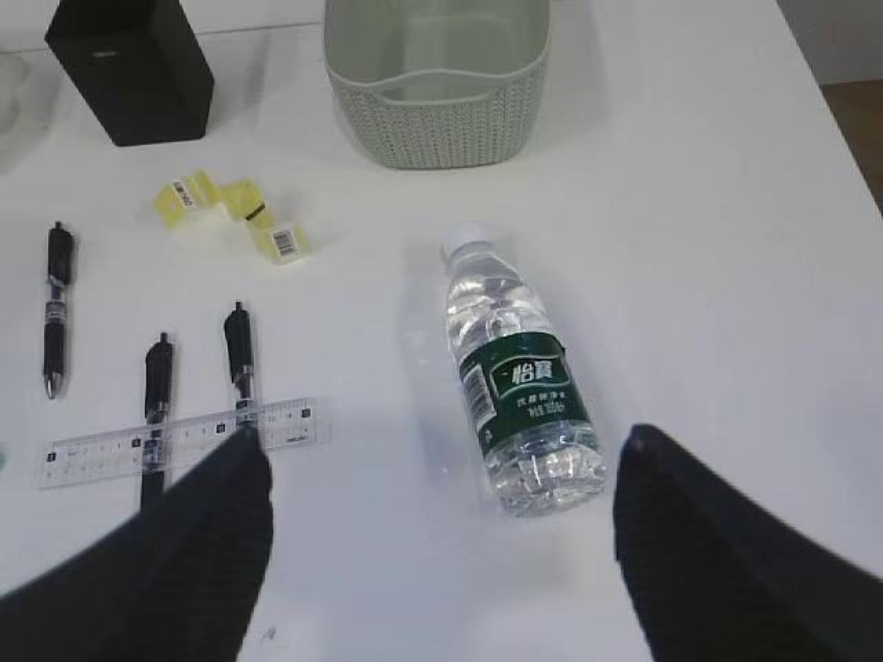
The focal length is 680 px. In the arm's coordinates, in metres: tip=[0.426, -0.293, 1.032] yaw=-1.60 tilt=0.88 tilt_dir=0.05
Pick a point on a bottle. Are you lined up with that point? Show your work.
Bottle: at (538, 442)
Going straight down, the gripper lands at: (475, 568)
Error right in the image: about 0.033 m
Error up in the image: about 0.052 m
Image right, in the arm's axes = (cos(yaw), sin(yaw)) = (cos(-1.60), sin(-1.60)) = (-0.029, -1.000)
Image up, in the arm's axes = (-sin(yaw), cos(yaw)) = (1.000, -0.029)
Move = error right * image right + error up * image up = 0.033 * (-0.029, -1.000) + 0.052 * (1.000, -0.029) = (0.051, -0.035) m
Goal = tip + move = (0.426, -0.293) + (0.051, -0.035) = (0.477, -0.328) m
Length of the move = sqrt(0.051^2 + (-0.035)^2) = 0.062 m
Lined up (within 0.02 m)? 0.062 >= 0.02, so no
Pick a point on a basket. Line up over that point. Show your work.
Basket: at (436, 79)
Going straight down, the gripper lands at: (475, 568)
Error right in the image: about -0.012 m
Error up in the image: about 0.281 m
Image right, in the arm's axes = (cos(yaw), sin(yaw)) = (cos(-1.60), sin(-1.60)) = (-0.029, -1.000)
Image up, in the arm's axes = (-sin(yaw), cos(yaw)) = (1.000, -0.029)
Move = error right * image right + error up * image up = -0.012 * (-0.029, -1.000) + 0.281 * (1.000, -0.029) = (0.281, 0.004) m
Goal = tip + move = (0.426, -0.293) + (0.281, 0.004) = (0.707, -0.289) m
Length of the move = sqrt(0.281^2 + 0.004^2) = 0.281 m
Already lined up (within 0.02 m)? 0.281 >= 0.02, so no
